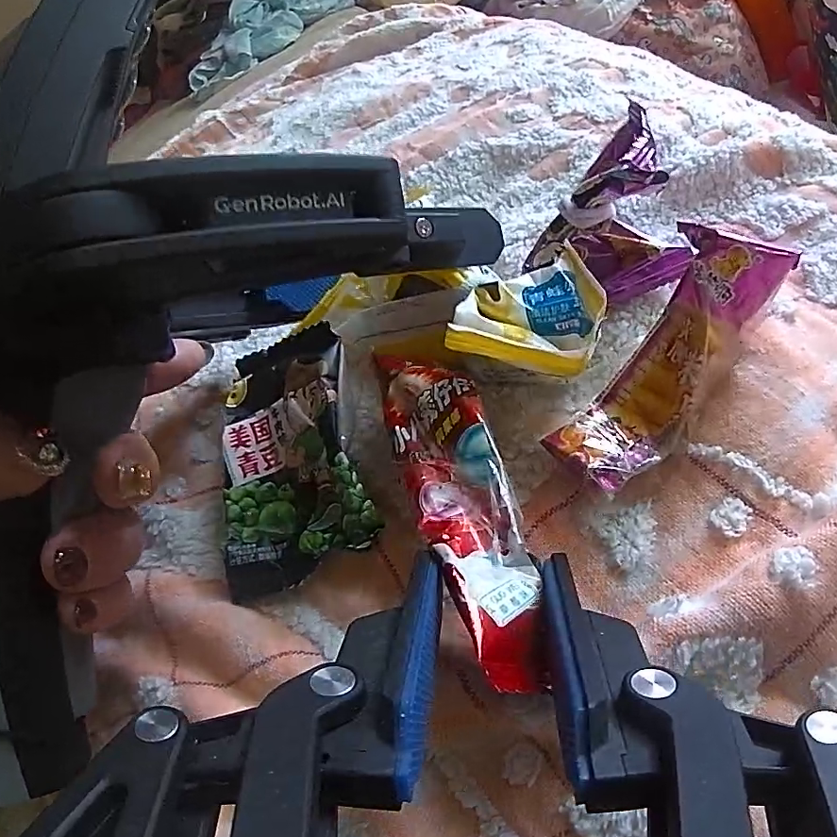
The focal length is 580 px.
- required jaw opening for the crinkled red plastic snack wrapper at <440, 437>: 0.022 meters
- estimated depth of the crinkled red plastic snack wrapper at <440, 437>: 0.140 meters
